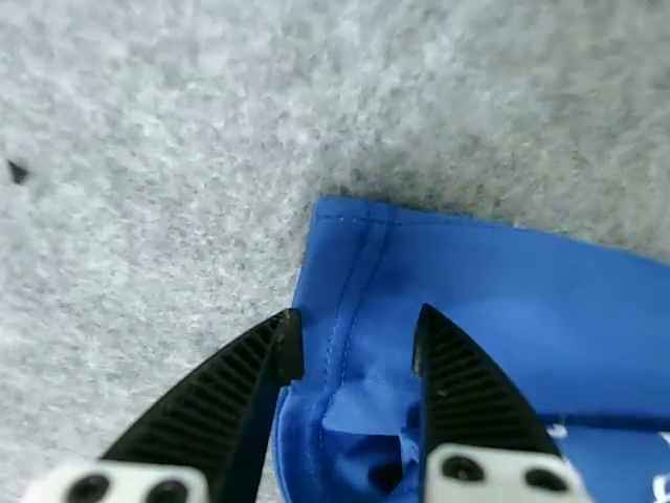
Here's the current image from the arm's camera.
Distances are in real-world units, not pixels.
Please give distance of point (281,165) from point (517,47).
Looks like 5.6 centimetres.
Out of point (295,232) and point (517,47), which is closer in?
Point (517,47) is closer.
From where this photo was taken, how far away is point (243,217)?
Roughly 11.8 centimetres.
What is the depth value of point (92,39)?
Maybe 9.6 centimetres.
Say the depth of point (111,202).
It's roughly 11.5 centimetres from the lens.
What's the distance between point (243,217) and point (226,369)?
About 3.7 centimetres.
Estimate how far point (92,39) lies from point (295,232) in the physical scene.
6.0 centimetres or so.
